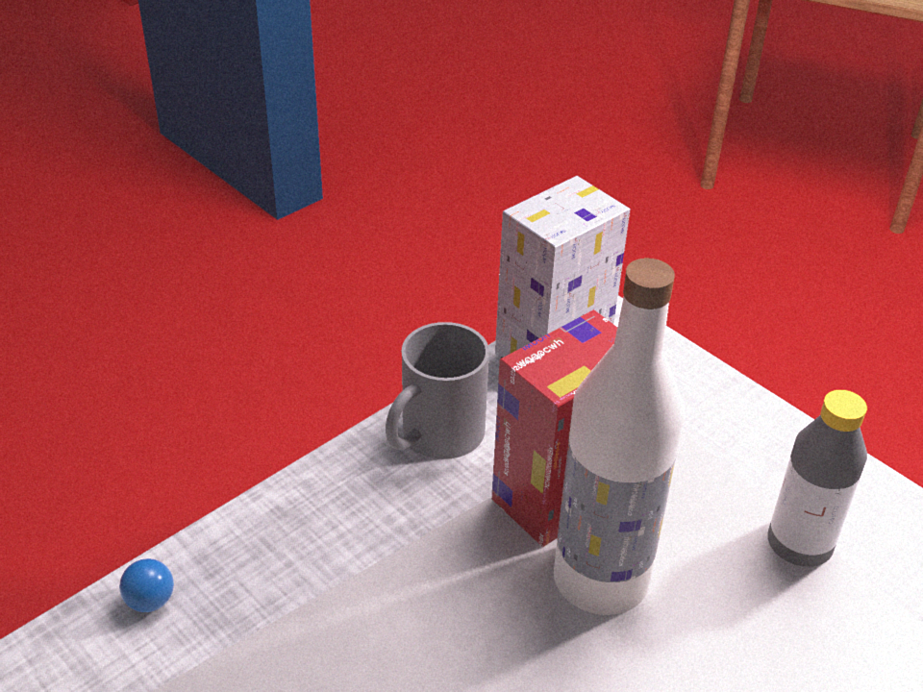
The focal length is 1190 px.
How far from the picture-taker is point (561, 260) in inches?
39.58

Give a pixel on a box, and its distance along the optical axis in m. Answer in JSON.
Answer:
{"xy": [558, 261], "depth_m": 1.003}

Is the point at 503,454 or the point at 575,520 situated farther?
the point at 503,454

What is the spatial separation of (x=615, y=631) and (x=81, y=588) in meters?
1.003

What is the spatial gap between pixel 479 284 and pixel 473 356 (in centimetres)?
116.1

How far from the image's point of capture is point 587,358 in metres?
0.892

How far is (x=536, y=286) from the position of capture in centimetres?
103.4

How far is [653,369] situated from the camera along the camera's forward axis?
2.536 feet

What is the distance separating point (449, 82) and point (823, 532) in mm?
1994

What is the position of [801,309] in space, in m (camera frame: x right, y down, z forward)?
(0.613, -0.065, 2.151)

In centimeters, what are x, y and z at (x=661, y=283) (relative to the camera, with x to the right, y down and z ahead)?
(12.3, -3.9, 73.2)

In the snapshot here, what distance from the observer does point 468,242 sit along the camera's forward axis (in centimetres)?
228.1

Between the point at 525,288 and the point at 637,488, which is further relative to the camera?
the point at 525,288

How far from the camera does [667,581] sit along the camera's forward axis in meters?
0.935

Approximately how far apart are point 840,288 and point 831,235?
0.166 meters

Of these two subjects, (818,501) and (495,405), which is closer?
(818,501)

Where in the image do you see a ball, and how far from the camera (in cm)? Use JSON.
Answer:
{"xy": [146, 585], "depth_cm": 88.1}

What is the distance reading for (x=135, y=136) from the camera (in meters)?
2.537

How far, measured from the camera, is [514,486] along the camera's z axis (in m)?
0.953
